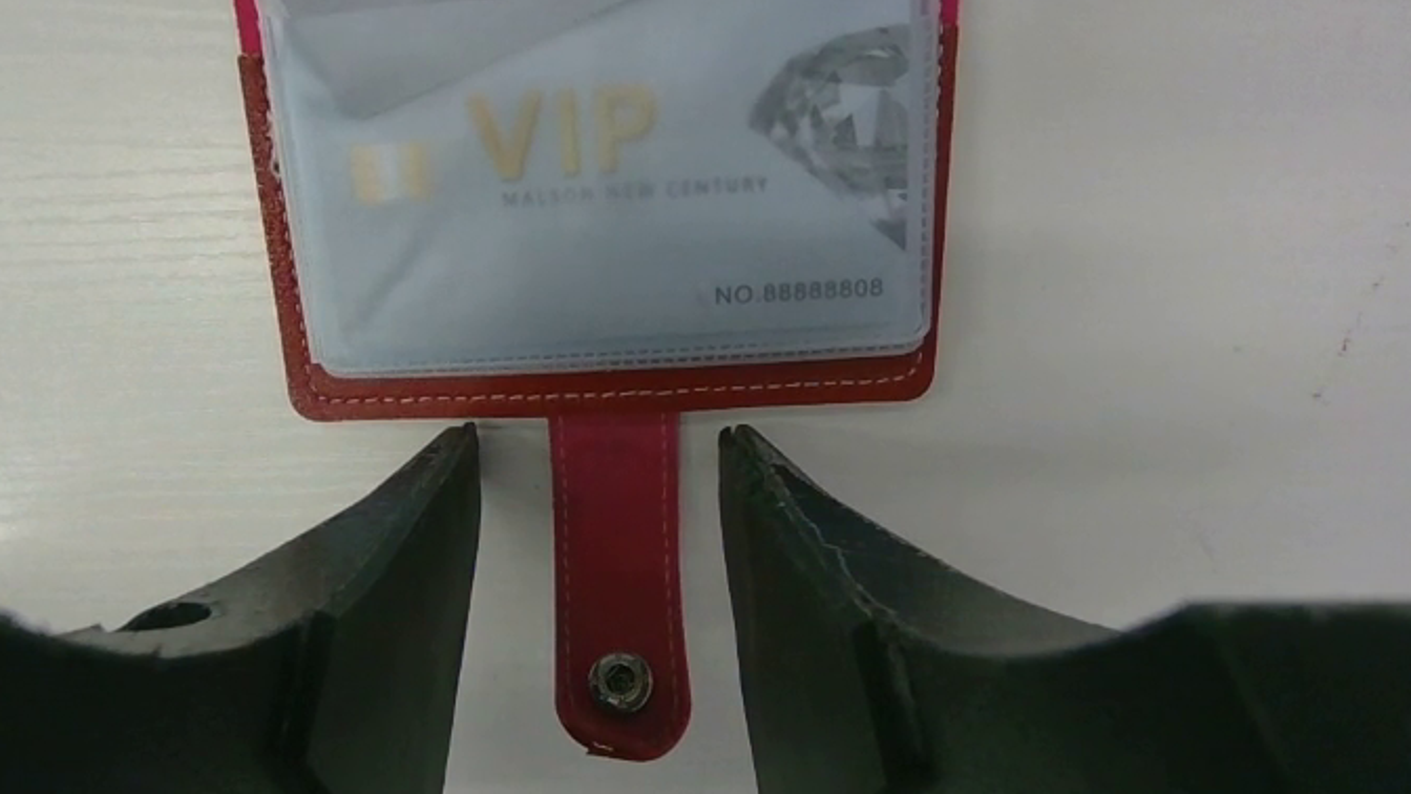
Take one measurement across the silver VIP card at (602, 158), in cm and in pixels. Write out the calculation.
True span ≈ 9.3 cm
Endpoints: (287, 176), (930, 140)
Span in pixels = √((930 − 287)² + (176 − 140)²) = 644 px
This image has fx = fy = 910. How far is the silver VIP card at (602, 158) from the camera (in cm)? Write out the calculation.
Depth = focal length × true span ÷ span in pixels = 910 × 9.3 ÷ 644 = 13.1 cm
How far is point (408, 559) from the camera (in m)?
0.09
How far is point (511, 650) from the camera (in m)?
0.16
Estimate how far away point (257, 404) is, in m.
0.15
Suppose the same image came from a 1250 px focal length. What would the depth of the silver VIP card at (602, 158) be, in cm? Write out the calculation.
Depth = focal length × true span ÷ span in pixels = 1250 × 9.3 ÷ 644 = 18.1 cm
